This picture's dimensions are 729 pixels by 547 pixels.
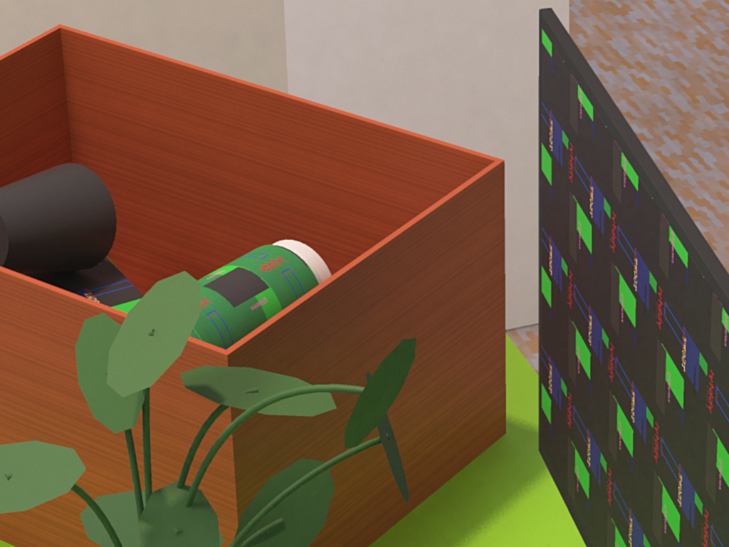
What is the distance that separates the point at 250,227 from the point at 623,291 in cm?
56.8

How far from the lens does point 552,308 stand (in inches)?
69.26

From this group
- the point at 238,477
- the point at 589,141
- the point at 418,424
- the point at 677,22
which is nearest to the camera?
the point at 589,141

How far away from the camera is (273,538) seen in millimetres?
1622

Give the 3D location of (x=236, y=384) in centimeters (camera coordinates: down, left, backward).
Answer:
(6.0, 6.9, -154.3)

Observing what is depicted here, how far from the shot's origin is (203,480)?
179.2 centimetres

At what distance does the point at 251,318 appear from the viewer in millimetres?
1890

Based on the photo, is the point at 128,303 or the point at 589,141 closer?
the point at 589,141

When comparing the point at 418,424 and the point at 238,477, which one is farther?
the point at 418,424

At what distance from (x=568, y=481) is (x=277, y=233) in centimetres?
40.1

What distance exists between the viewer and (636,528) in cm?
162.9

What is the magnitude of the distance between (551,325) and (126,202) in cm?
51.4

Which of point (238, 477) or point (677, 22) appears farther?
point (677, 22)

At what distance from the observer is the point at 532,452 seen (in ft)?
6.637

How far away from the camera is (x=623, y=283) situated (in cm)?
158.5

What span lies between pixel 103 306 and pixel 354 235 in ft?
1.014

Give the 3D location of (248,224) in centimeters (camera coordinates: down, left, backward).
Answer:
(-3.6, 8.6, -210.8)

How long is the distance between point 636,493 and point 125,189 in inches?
26.55

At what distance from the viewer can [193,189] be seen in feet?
6.979

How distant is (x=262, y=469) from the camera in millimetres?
1796

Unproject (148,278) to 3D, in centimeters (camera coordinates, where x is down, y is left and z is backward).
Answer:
(0.4, 16.6, -220.1)

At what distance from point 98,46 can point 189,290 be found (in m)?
0.643

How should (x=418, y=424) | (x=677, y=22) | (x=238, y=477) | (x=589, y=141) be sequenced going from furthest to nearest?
(x=677, y=22) > (x=418, y=424) > (x=238, y=477) > (x=589, y=141)
